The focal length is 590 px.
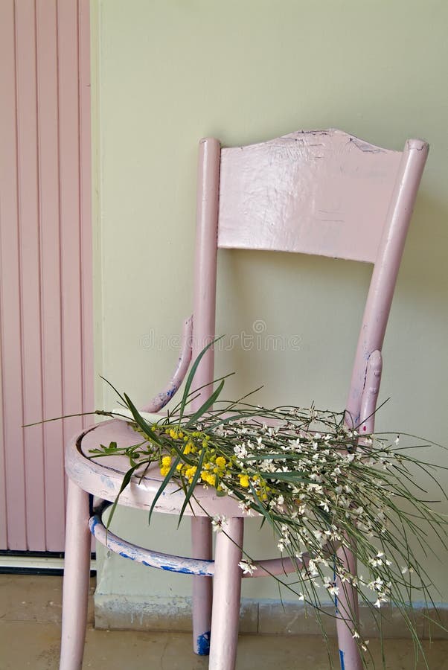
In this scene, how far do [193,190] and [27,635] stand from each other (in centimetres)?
98

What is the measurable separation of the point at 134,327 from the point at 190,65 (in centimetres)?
51

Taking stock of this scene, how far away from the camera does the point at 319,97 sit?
3.66 feet

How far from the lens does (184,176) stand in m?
1.15

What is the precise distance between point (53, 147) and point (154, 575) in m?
0.98

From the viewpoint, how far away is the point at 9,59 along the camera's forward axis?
4.35 ft

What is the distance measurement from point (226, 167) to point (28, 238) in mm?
585

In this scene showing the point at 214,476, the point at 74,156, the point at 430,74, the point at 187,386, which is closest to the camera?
the point at 214,476

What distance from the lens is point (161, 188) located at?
115 centimetres

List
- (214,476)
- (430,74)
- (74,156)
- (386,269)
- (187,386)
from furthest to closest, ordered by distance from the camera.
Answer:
(74,156)
(430,74)
(386,269)
(187,386)
(214,476)

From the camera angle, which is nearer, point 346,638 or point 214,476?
point 214,476

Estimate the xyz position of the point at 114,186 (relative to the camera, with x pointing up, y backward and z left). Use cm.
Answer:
(29, -116, 21)

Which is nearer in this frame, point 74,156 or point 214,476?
point 214,476

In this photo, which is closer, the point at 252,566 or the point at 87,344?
the point at 252,566

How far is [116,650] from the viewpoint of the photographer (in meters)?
1.21

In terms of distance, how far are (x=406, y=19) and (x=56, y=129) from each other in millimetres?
771

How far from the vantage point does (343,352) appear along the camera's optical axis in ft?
3.93

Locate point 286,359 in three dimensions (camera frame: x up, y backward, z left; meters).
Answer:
(-0.05, -1.20, -0.13)

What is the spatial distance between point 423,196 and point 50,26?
892 mm

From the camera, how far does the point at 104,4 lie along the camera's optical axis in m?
1.11

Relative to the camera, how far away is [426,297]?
118 centimetres

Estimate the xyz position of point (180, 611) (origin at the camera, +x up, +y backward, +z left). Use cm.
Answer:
(-60, -127, 9)

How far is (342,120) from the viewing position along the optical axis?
3.68 feet
